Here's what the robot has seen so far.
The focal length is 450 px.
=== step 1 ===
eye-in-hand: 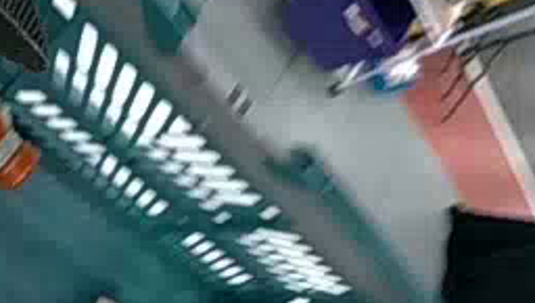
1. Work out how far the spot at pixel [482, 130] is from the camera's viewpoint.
about 3065 mm
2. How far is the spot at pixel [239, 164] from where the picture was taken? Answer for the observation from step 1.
about 260 mm
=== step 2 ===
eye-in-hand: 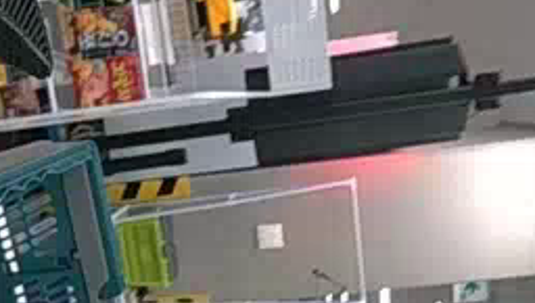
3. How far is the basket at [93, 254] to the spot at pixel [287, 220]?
about 1856 mm
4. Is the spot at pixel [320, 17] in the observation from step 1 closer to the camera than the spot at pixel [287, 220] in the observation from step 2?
yes
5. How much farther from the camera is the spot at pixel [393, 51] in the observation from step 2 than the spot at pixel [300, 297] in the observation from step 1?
1197 mm
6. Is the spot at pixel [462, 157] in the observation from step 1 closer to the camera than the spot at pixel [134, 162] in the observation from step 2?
no
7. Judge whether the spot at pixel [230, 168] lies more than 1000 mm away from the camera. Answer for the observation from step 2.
yes
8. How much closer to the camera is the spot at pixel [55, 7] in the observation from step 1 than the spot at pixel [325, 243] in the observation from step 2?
2075 mm
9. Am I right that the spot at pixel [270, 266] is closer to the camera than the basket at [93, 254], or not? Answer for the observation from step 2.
no
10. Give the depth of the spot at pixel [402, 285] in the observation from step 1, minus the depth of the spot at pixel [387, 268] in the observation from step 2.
-2025 mm
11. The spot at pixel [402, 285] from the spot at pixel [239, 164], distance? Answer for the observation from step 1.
about 135 mm
